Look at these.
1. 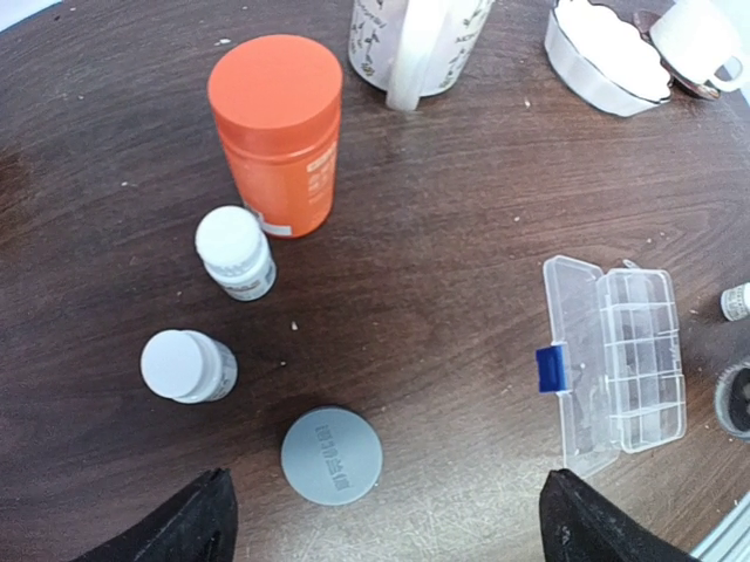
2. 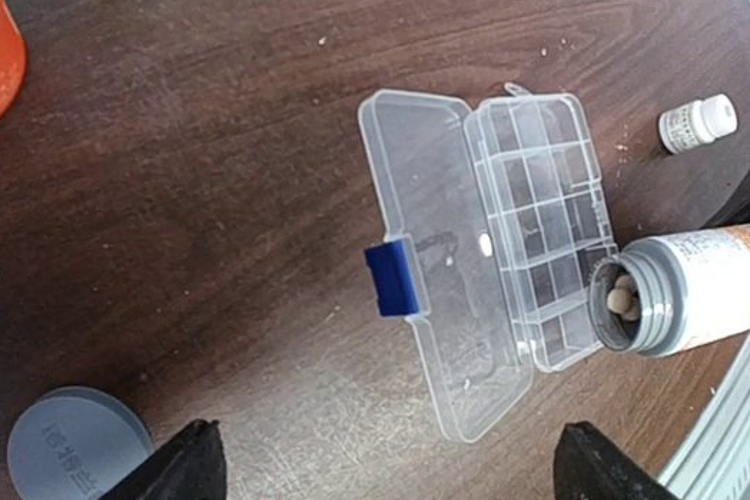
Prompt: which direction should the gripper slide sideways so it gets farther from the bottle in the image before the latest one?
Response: Right.

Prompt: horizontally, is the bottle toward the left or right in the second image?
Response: Right.

